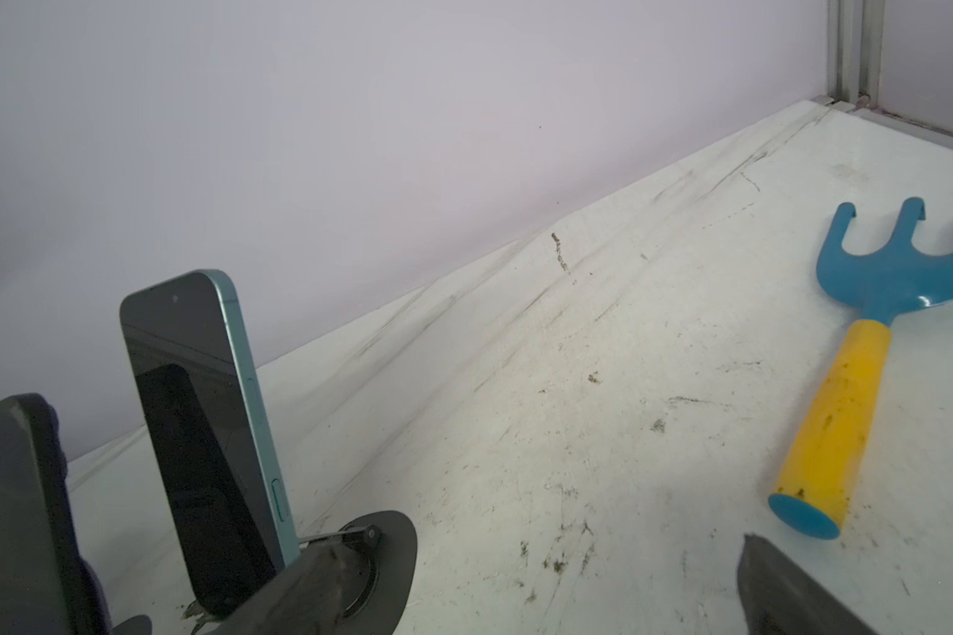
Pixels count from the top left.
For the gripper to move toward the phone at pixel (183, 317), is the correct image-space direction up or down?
up
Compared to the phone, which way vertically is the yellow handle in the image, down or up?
down
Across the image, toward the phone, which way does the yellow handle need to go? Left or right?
left
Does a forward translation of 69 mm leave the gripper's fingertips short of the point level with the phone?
yes
